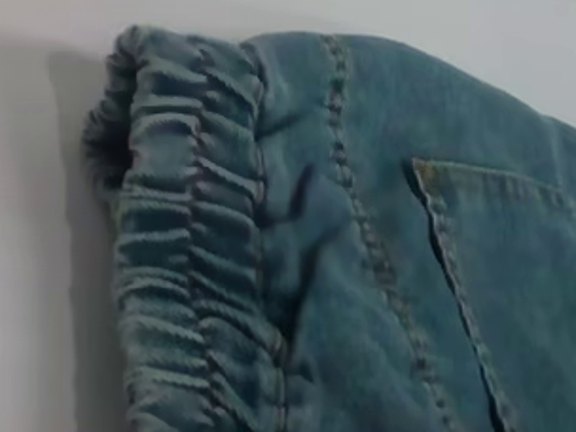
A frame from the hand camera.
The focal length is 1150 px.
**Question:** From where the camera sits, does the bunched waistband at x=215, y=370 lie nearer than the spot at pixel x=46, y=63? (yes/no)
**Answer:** Yes.

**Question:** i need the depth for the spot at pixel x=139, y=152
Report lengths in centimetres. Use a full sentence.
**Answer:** Looking through the camera, the spot at pixel x=139, y=152 is about 27.7 cm away.

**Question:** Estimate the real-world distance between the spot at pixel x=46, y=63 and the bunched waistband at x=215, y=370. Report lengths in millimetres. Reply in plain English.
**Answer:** Straight-line distance, the spot at pixel x=46, y=63 to the bunched waistband at x=215, y=370: 98 mm.

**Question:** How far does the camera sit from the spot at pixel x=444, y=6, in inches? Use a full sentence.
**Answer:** From the lens, the spot at pixel x=444, y=6 is about 19.4 in away.

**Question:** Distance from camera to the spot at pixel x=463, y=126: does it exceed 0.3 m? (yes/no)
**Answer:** Yes.

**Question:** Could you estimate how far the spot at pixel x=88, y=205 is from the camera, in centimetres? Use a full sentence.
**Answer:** Measured from the camera, the spot at pixel x=88, y=205 is 29.2 cm away.

